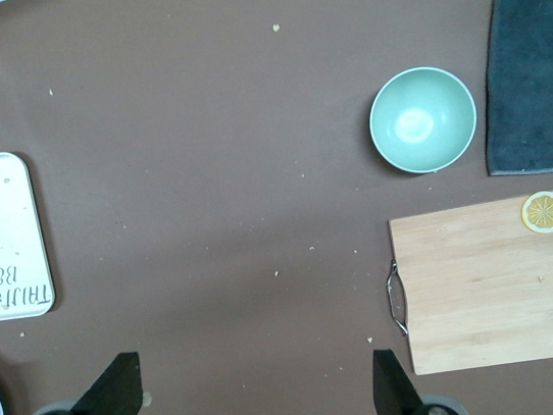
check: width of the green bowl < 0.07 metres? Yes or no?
No

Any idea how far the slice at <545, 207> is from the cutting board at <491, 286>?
0.130 metres

